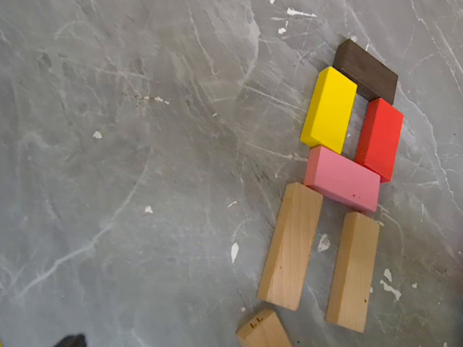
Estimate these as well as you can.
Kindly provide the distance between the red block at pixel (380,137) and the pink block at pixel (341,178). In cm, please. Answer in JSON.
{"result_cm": 5.4}
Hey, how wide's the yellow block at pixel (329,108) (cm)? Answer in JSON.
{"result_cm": 3.5}
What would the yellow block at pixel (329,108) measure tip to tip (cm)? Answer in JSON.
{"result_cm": 6.0}
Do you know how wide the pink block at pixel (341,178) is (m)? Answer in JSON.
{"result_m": 0.033}
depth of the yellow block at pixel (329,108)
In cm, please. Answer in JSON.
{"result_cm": 29.4}
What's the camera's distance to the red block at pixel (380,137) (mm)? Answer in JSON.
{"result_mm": 315}
